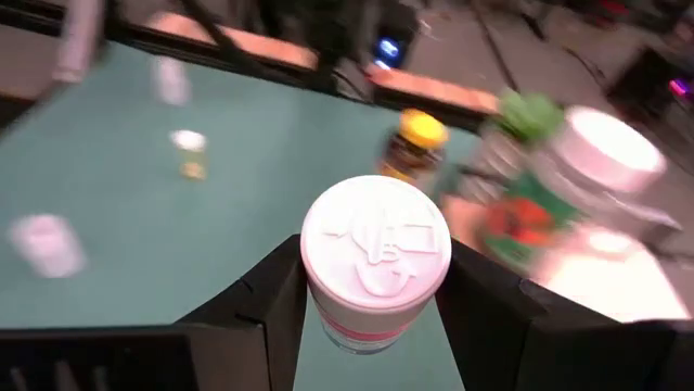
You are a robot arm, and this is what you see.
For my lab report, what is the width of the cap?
1.5 inches.
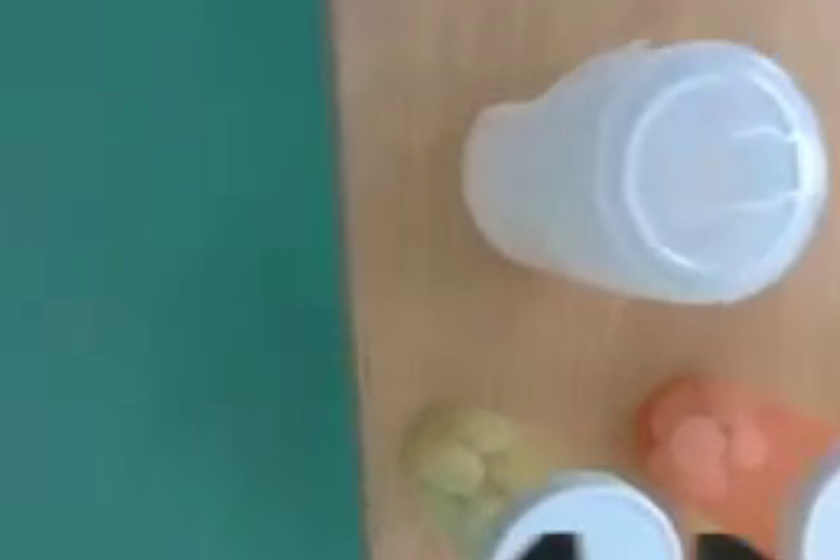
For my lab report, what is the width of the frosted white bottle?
1.2 inches.
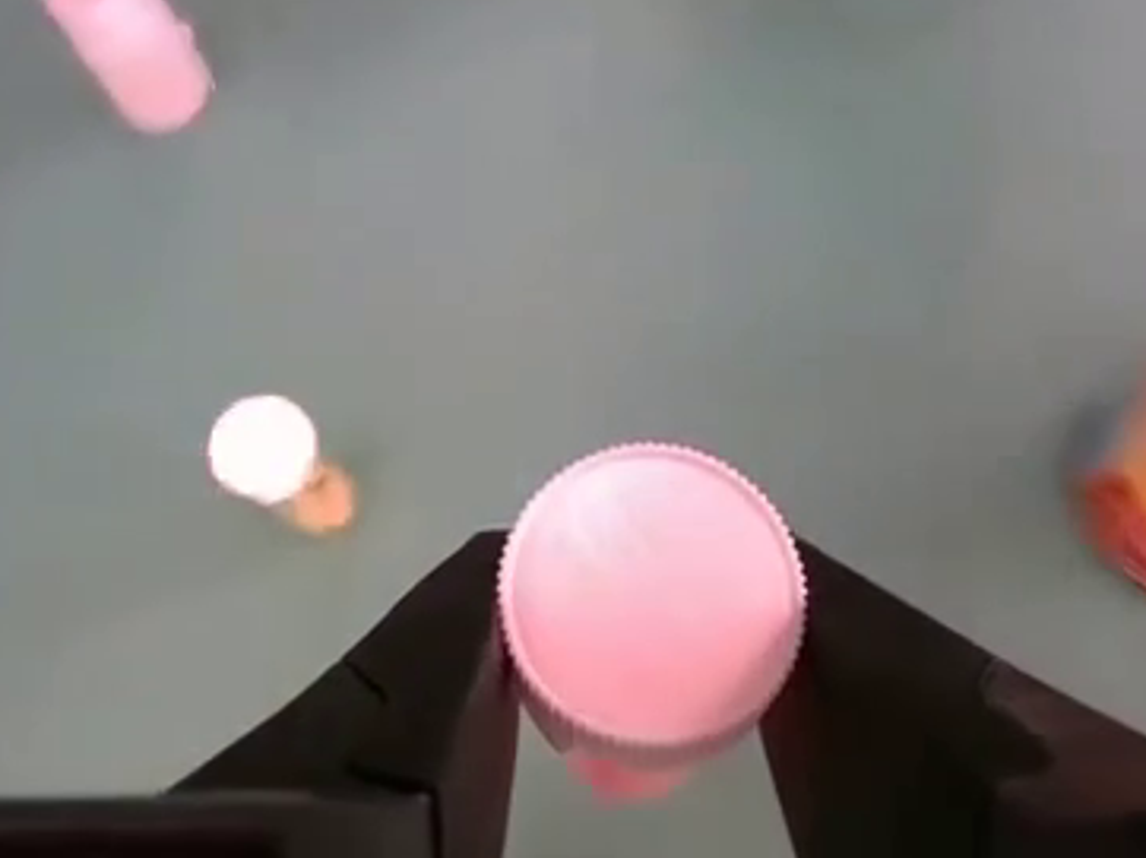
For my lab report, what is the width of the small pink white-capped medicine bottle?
1.1 inches.
